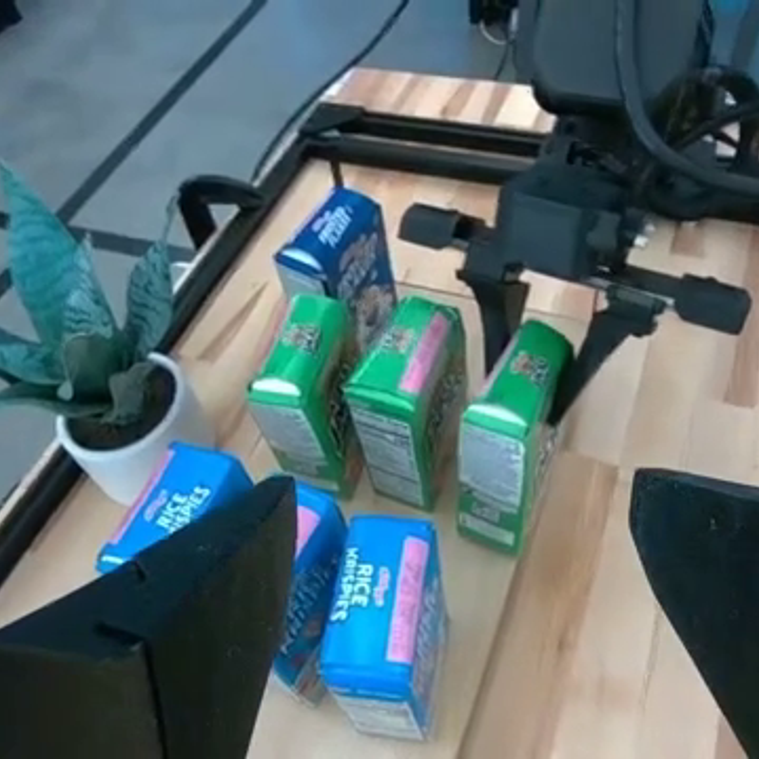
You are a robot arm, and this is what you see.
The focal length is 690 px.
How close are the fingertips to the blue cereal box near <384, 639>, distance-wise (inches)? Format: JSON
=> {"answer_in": 7.7}
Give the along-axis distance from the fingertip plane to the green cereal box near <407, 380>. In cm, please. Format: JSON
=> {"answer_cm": 25.0}
